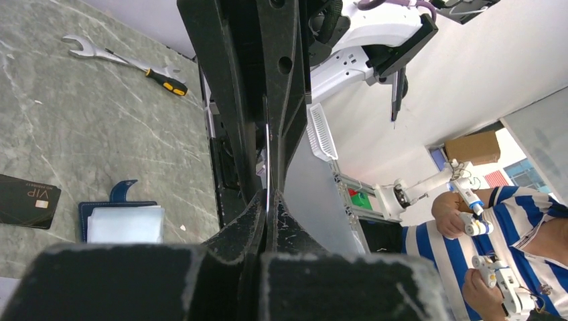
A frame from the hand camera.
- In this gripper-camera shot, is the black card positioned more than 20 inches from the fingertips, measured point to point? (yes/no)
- no
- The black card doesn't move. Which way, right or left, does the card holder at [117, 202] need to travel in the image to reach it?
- left
